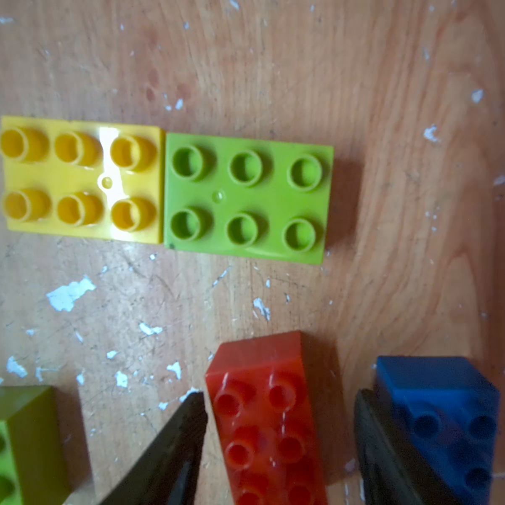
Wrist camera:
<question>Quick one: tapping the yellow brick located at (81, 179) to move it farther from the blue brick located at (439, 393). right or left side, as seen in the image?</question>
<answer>Right.</answer>
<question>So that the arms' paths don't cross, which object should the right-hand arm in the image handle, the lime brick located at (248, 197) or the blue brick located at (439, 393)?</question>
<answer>The blue brick.</answer>
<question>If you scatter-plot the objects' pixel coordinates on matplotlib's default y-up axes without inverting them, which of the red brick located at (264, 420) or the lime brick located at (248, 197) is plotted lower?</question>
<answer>The lime brick.</answer>
